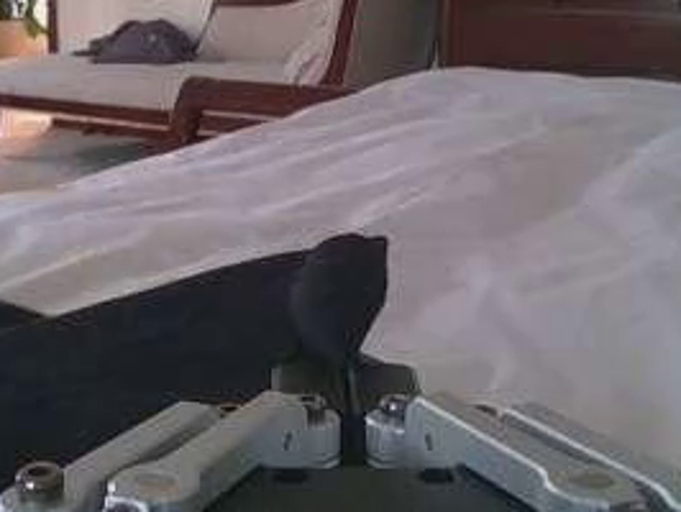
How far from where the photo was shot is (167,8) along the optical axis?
169.61 inches

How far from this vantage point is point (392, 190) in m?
0.856

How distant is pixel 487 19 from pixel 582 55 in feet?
1.069

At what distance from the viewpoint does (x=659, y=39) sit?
2954 millimetres

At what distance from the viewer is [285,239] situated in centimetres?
72.4

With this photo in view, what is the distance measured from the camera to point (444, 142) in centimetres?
106.0

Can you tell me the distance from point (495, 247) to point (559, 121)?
19.72 inches

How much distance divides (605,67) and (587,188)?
228.7 cm

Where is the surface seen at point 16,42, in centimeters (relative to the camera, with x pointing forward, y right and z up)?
(535.5, -178.8, 117.8)

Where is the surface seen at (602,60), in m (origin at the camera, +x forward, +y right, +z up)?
(3.045, 0.796, 0.599)

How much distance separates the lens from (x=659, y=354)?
0.556 m

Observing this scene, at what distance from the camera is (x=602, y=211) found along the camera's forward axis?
82.4cm

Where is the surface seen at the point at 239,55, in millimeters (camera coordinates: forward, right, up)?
(4009, -413, 820)

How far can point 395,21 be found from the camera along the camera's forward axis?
130.21 inches

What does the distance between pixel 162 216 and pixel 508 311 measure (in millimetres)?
306

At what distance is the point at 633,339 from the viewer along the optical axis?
57.2cm
